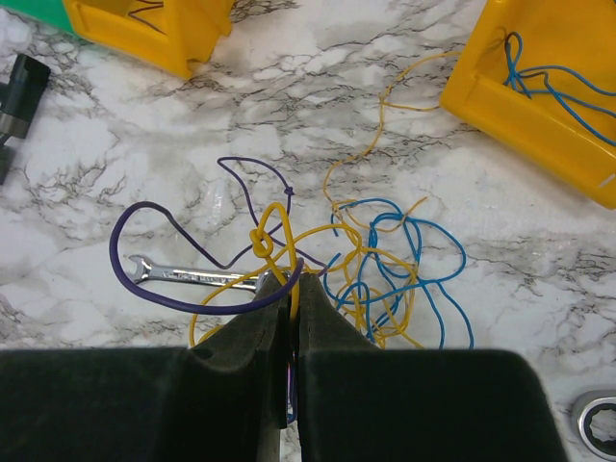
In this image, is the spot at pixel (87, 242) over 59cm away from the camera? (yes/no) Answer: no
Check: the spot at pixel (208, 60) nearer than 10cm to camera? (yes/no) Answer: no
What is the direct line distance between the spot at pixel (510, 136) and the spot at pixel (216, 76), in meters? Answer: It comes to 0.232m.
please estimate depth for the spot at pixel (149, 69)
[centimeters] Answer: The spot at pixel (149, 69) sits about 33.6cm away.
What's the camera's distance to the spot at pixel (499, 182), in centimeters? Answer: Depth: 25.2cm.
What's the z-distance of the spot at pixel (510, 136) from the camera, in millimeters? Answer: That's 223mm.
